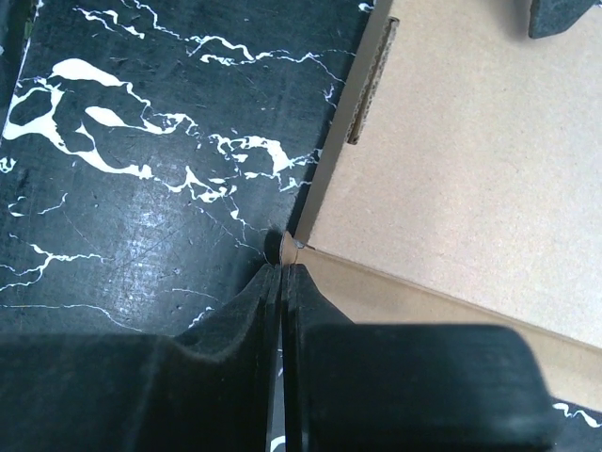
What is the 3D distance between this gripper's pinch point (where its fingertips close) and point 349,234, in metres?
0.034

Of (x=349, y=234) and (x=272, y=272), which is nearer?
(x=272, y=272)

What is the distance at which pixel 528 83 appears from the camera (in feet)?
0.530

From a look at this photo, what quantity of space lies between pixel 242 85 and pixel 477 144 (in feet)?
0.348

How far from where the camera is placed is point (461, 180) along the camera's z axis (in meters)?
0.163

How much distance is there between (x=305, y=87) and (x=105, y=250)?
110 millimetres

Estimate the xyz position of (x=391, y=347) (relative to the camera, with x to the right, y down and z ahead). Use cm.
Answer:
(0.8, 1.0, 3.2)

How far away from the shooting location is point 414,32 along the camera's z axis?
157 millimetres

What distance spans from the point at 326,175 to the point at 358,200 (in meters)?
0.017

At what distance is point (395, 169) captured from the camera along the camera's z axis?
0.528 ft

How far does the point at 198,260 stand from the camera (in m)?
0.159

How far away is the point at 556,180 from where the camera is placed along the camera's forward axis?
0.166 metres

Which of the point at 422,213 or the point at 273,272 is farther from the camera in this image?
the point at 422,213

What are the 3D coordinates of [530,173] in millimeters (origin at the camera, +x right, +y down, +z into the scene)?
(103, -25, 165)

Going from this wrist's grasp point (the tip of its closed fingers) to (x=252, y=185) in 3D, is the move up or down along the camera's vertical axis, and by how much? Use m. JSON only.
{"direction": "up", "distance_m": 0.036}

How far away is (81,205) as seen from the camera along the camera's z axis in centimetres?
15.1

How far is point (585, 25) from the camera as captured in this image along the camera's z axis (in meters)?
0.161

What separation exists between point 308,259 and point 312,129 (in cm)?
5.7

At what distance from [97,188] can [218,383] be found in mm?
130

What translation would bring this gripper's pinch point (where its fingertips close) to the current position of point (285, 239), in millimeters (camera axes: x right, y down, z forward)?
(1, -12, 13)

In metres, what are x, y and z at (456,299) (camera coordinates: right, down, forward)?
(0.070, 0.032, 0.166)

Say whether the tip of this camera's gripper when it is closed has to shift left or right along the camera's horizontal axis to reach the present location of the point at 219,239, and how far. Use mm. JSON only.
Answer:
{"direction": "left", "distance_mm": 27}

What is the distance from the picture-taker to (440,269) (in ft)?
0.540

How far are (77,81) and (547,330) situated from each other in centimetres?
23.2
